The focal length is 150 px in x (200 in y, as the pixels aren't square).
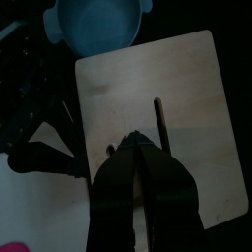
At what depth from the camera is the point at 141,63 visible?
143mm

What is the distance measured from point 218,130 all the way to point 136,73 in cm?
8.9

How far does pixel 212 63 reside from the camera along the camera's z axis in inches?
5.91

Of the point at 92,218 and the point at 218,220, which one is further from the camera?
the point at 218,220

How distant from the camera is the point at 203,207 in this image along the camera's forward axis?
142 mm

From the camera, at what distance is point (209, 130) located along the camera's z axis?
146 millimetres

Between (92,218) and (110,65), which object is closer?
(92,218)

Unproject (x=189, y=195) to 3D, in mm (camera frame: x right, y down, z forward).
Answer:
(30, 24, 71)

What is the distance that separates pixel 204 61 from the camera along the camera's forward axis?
0.149 metres

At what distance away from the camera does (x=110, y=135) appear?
0.137 meters

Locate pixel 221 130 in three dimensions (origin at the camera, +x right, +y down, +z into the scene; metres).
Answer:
(0.094, 0.003, 0.148)

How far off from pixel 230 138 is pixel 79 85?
0.148 meters

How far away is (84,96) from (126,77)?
40mm

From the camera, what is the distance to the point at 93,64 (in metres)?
0.138

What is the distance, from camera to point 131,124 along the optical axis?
0.456 ft

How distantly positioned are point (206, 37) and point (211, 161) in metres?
0.090

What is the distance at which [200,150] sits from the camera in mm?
144

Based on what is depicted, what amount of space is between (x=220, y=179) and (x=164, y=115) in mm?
71

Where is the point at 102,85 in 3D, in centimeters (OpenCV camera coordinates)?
(-2.0, -2.8, 13.8)

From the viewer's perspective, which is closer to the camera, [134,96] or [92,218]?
[92,218]

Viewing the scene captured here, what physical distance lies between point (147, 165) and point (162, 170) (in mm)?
10
